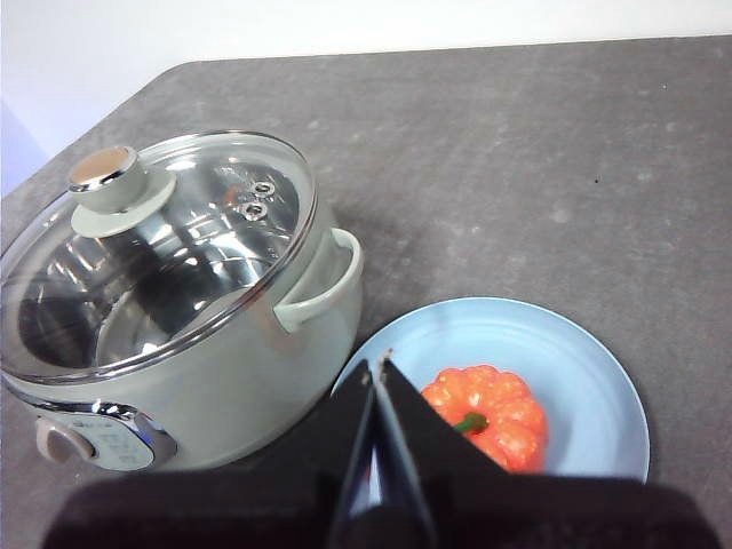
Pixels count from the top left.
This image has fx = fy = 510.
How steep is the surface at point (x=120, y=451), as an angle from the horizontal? 83 deg
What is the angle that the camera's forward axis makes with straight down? 46 deg
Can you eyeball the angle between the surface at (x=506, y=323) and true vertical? 46 deg
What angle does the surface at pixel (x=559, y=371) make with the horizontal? 15 deg
